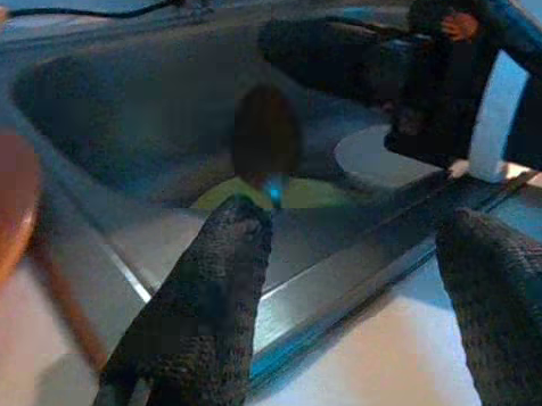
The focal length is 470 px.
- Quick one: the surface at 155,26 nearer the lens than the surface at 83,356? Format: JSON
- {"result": false}
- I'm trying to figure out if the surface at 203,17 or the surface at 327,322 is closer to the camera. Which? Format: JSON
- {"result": "surface at 327,322"}
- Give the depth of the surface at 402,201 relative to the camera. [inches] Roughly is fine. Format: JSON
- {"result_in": 7}
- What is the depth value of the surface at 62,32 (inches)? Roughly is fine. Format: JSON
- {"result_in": 18}
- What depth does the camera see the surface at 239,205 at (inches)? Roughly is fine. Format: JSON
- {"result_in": 4}
